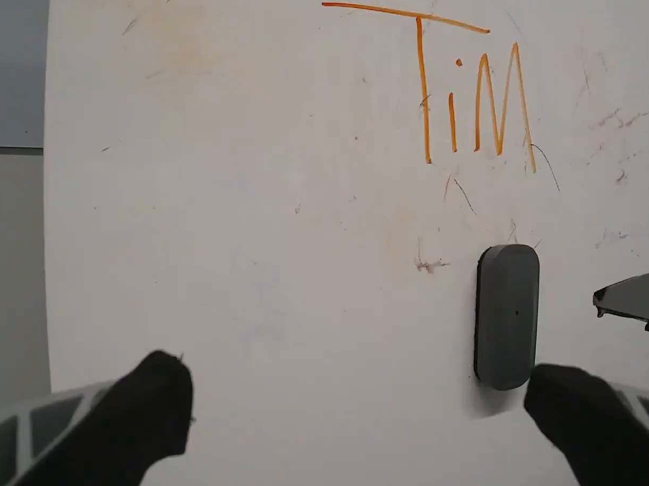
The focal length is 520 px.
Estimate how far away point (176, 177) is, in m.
0.31
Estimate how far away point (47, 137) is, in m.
0.28
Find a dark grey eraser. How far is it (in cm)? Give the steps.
Position in the image: (506, 278)
Edge pixels: (503, 389), (509, 244)
Size in the image = √((509 - 503)² + (389 - 244)²) = 145 px
Physical size ≈ 12.5 cm
Depth = focal length × physical size / size in the image = 520 × 12.5 / 145 = 44.8 cm
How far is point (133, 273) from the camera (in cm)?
30.3
